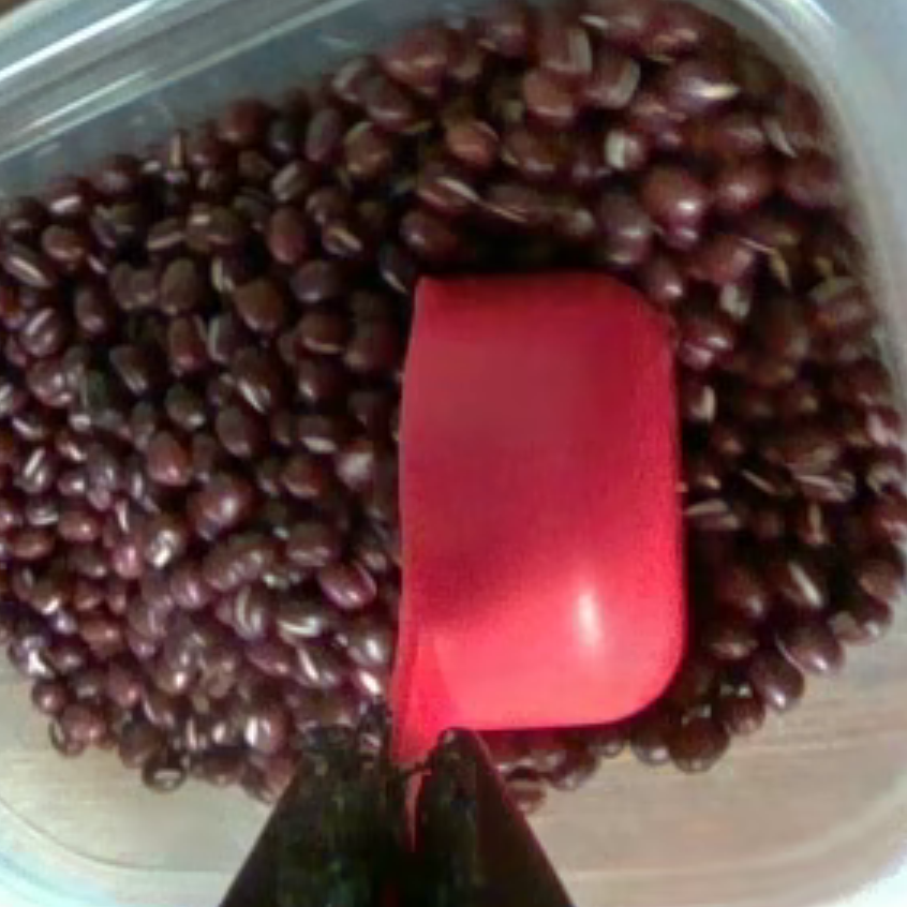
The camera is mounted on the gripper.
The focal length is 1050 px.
Q: For my lab report, what is the width of the scoop?
A: 2.9 cm.
Q: How long is the scoop in actual size?
A: 4.9 cm.
